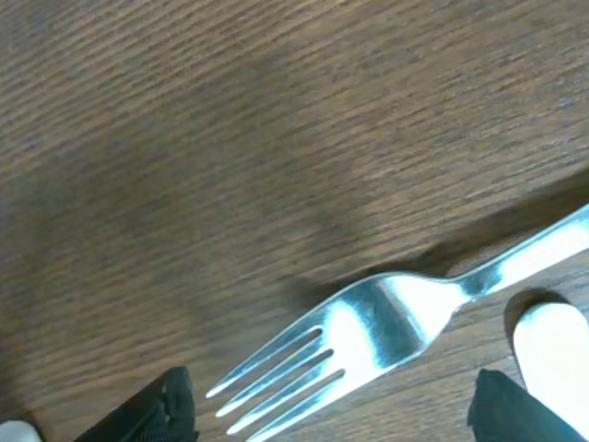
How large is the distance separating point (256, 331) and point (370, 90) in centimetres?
7.6

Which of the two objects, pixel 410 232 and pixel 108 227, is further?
pixel 108 227

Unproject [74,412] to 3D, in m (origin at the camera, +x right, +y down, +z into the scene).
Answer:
(-0.072, 0.063, 0.167)

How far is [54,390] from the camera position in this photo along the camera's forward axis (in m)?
0.167

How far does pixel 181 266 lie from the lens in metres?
0.148

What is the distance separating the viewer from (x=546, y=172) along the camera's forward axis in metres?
0.120

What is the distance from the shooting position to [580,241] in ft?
0.393

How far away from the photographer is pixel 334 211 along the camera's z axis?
135 millimetres

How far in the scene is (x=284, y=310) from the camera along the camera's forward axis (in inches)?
5.62

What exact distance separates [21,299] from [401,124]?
5.19 inches

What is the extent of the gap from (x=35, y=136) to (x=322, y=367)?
110 mm

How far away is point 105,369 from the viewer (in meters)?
0.161

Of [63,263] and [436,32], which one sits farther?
[63,263]

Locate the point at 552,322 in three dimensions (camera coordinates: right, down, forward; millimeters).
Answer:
(69, 27, 125)

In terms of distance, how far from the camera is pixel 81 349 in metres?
0.162

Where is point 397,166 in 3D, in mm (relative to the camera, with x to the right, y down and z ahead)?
(28, -15, 129)

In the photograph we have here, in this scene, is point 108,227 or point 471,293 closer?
point 471,293

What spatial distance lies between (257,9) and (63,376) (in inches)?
5.13

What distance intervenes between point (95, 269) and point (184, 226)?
0.110 feet

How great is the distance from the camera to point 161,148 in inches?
5.65

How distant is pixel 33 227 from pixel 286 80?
0.303 feet
